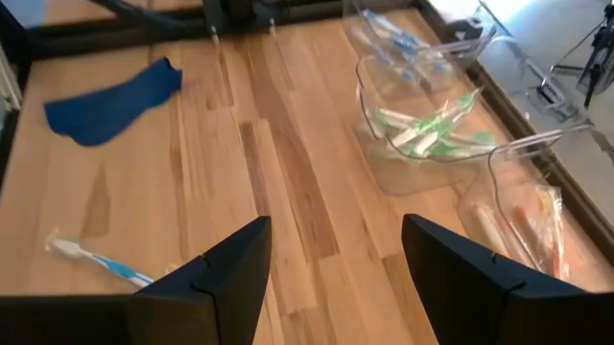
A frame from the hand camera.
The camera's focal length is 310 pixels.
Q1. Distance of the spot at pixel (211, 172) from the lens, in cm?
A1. 42.9

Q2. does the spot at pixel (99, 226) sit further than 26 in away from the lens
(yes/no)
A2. No.

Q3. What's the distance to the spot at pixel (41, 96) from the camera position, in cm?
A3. 48.8

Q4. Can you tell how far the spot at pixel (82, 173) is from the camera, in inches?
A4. 16.5

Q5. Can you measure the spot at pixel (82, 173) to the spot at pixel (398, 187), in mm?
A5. 433

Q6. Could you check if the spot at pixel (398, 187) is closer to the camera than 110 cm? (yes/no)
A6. Yes.

